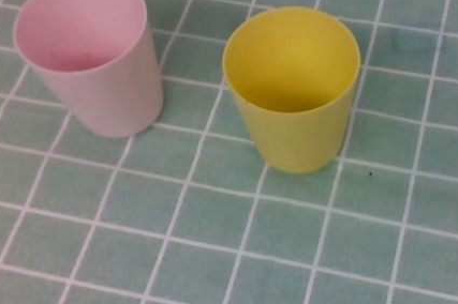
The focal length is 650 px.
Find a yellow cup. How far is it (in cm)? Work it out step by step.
Position in the image: (293, 89)
Edges: (270, 164), (303, 8)
Span in the image = sqrt((303 - 270)**2 + (164 - 8)**2) = 159 px
Actual span ~ 10.1 cm
Distance = focal length * actual span / span in the image = 650 * 10.1 / 159 = 41.3 cm
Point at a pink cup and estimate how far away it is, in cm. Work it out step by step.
Position in the image: (89, 50)
Edges: (54, 91), (146, 12)
Span in the image = sqrt((146 - 54)**2 + (91 - 12)**2) = 121 px
Actual span ~ 7.4 cm
Distance = focal length * actual span / span in the image = 650 * 7.4 / 121 = 39.8 cm
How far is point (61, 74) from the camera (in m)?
0.372
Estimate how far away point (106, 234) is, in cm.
41.5
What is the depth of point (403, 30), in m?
0.490
